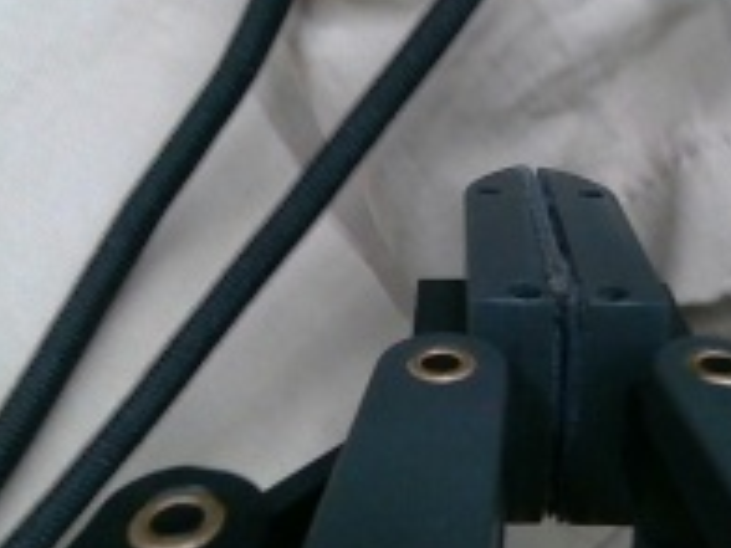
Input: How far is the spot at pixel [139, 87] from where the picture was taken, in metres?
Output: 0.151 metres
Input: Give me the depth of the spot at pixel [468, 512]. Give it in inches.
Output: 2.2 inches
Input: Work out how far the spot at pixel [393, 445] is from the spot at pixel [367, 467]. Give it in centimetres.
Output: 0.3 centimetres
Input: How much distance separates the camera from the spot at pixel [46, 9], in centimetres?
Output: 15.6 centimetres
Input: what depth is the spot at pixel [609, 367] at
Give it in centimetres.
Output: 7.8 centimetres
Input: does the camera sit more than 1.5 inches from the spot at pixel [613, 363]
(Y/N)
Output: Y
